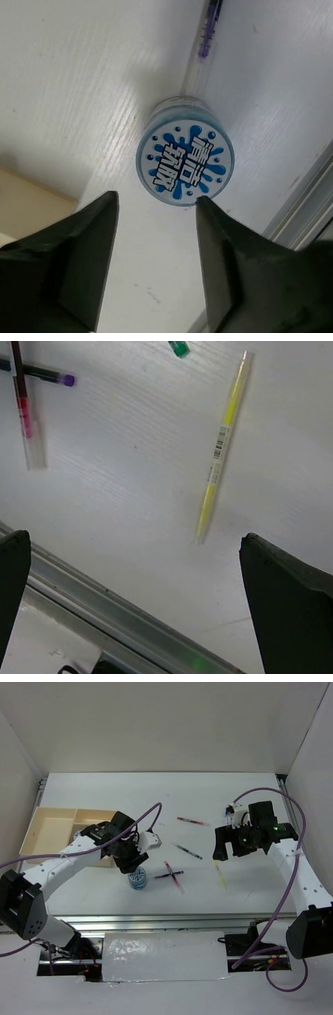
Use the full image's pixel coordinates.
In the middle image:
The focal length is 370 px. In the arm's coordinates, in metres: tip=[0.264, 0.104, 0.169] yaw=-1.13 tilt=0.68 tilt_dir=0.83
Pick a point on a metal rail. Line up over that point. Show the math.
Metal rail: at (75, 584)
Going straight down, the gripper lands at: (200, 472)
Gap right in the image ≈ -0.121 m
Gap up in the image ≈ -0.120 m
Image right, in the arm's axes = (cos(yaw), sin(yaw)) = (cos(-1.13), sin(-1.13)) = (0.427, -0.904)
Image up, in the arm's axes = (-sin(yaw), cos(yaw)) = (0.904, 0.427)
Move = gap right * image right + gap up * image up = -0.121 * (0.427, -0.904) + (-0.120) * (0.904, 0.427) = (-0.160, 0.058) m
Goal = tip + move = (0.264, 0.104) + (-0.160, 0.058) = (0.104, 0.162) m
Distance to move = sqrt((-0.160)^2 + 0.058^2) = 0.170 m
Lined up to begin with (within 0.02 m)? 0.170 >= 0.02, so no
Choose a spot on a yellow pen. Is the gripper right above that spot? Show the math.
Yellow pen: at (224, 445)
Going straight down, the gripper lands at: (200, 472)
Gap right in the image ≈ 0.018 m
Gap up in the image ≈ 0.022 m
Image right, in the arm's axes = (cos(yaw), sin(yaw)) = (cos(-1.13), sin(-1.13)) = (0.427, -0.904)
Image up, in the arm's axes = (-sin(yaw), cos(yaw)) = (0.904, 0.427)
Move = gap right * image right + gap up * image up = 0.018 * (0.427, -0.904) + 0.022 * (0.904, 0.427) = (0.028, -0.007) m
Goal = tip + move = (0.264, 0.104) + (0.028, -0.007) = (0.292, 0.097) m
Distance to move = sqrt(0.028^2 + (-0.007)^2) = 0.029 m
Lined up (within 0.02 m)? 0.029 >= 0.02, so no
